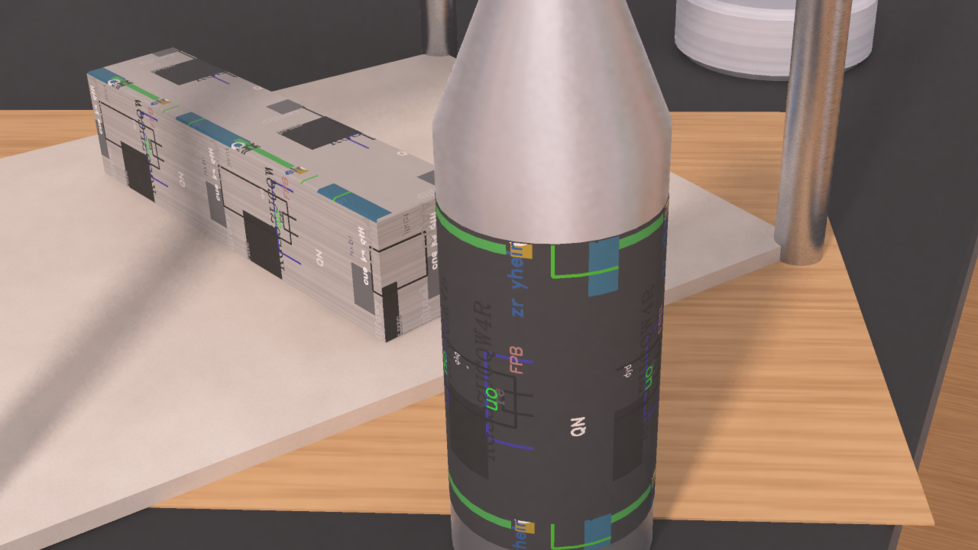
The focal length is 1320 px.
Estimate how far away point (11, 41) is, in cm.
70.3
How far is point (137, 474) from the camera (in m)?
0.367
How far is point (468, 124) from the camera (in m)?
0.276
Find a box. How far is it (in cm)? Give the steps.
Position in the image: (276, 185)
Edge pixels: (230, 248), (314, 110)
Apparent span = sqrt((314 - 230)^2 + (248 - 110)^2) = 162 px
Real span ≈ 5.8 cm
Distance = focal length * real span / apparent span = 1320 * 5.8 / 162 = 47.3 cm
